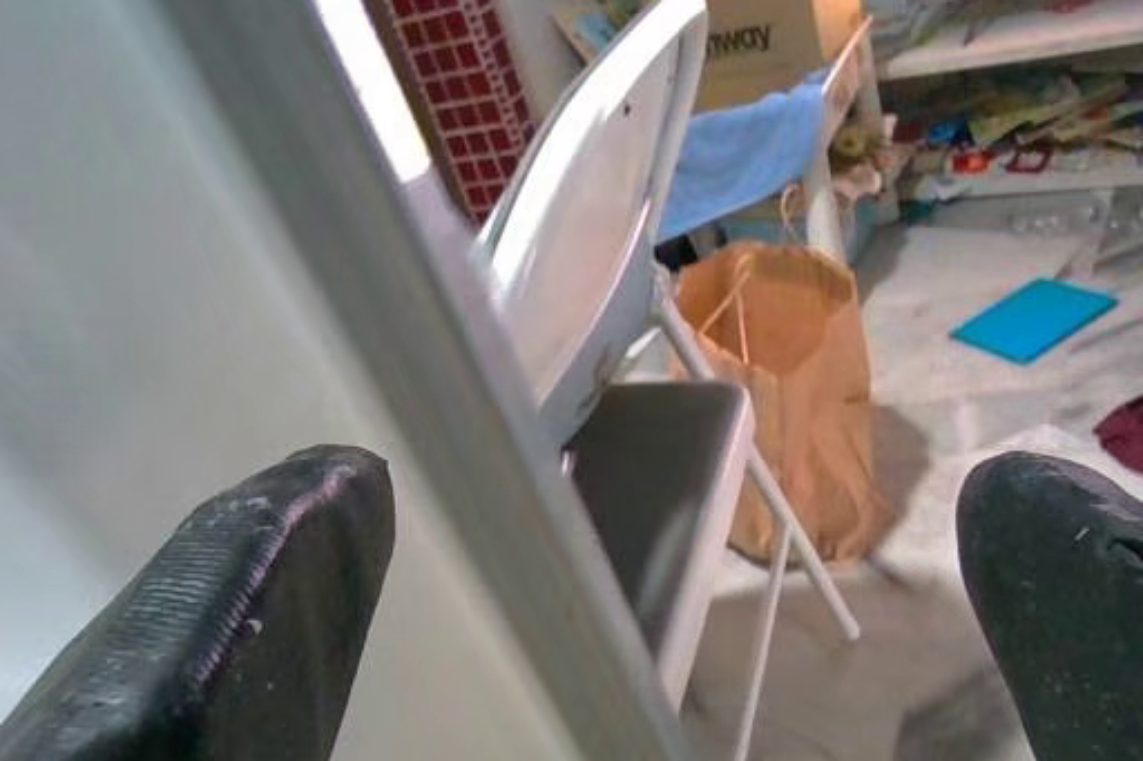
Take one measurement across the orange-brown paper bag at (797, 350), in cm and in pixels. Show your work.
True size ≈ 38.9 cm
Endpoints: (739, 244), (888, 516)
Size in pixels = sqrt((888 - 739)^2 + (516 - 244)^2) = 310 px
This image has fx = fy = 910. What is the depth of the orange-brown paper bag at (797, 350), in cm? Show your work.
Depth = focal length * true size / size in pixels = 910 * 38.9 / 310 = 114.2 cm
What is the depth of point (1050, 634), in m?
0.084
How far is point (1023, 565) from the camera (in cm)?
8.9
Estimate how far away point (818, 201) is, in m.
1.384
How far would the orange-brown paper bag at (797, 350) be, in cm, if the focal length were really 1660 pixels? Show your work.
Depth = focal length * true size / size in pixels = 1660 * 38.9 / 310 = 208.3 cm
